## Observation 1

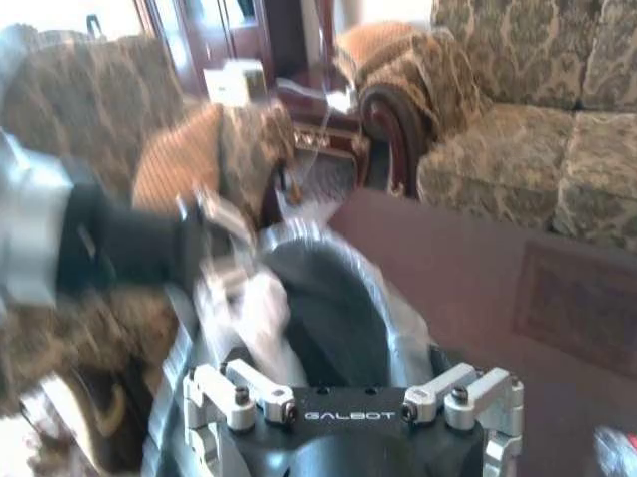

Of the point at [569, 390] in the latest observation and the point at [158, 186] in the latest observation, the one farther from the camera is the point at [158, 186] in the latest observation.
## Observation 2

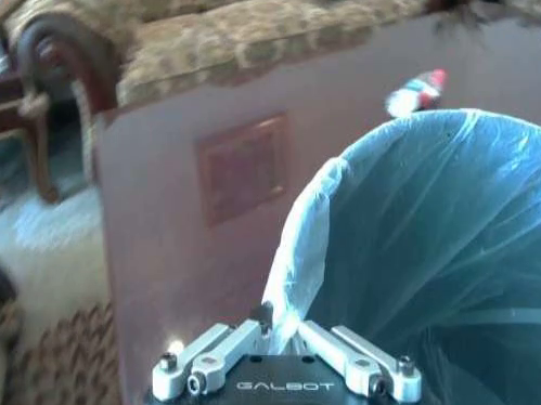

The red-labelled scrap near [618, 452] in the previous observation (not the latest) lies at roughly 1.7 ft from the camera.
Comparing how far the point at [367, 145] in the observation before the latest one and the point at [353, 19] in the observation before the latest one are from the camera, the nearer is the point at [367, 145] in the observation before the latest one.
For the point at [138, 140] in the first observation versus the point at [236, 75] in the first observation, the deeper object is the point at [236, 75] in the first observation.
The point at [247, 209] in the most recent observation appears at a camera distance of 2.5 ft.
